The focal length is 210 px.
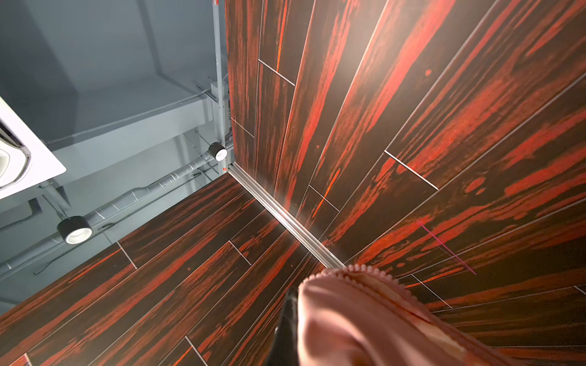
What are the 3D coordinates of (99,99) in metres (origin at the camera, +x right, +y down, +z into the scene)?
(-1.860, -0.718, 1.917)

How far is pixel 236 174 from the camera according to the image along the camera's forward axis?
836 mm

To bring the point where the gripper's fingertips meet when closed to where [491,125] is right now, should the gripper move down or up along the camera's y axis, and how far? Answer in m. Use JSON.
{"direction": "up", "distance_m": 0.121}

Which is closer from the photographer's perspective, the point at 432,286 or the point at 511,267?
the point at 511,267

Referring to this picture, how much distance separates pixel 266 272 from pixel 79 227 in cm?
198.3

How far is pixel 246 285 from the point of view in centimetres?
63.5

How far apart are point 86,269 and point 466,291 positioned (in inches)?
37.19

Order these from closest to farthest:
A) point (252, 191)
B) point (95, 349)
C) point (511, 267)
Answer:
point (511, 267), point (95, 349), point (252, 191)

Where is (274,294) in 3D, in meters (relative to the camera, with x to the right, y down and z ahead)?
(-0.075, 0.331, 0.640)

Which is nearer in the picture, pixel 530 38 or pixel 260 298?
pixel 530 38

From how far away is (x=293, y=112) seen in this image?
486 millimetres

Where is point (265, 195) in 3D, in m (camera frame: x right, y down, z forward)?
(-0.127, 0.051, 0.796)

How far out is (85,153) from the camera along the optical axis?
1706 mm

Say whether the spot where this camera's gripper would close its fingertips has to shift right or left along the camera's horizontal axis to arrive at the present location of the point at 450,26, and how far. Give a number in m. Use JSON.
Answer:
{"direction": "right", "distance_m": 0.189}

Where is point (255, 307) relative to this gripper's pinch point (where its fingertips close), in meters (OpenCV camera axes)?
(-0.125, 0.300, 0.513)

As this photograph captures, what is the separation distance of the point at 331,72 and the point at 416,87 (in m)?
0.145

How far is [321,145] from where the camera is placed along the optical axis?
485mm

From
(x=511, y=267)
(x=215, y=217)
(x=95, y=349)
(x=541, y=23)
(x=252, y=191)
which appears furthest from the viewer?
(x=252, y=191)

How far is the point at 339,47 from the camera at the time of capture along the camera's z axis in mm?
345

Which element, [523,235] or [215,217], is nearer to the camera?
[523,235]

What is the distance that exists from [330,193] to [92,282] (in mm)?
674

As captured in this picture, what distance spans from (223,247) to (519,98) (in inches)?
28.98

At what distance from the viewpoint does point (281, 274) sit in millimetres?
680

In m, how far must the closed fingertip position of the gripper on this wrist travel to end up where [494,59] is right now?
0.336

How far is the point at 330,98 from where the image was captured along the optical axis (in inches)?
15.90

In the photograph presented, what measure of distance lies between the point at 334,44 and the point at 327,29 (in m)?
0.024

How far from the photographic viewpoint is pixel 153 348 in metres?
0.503
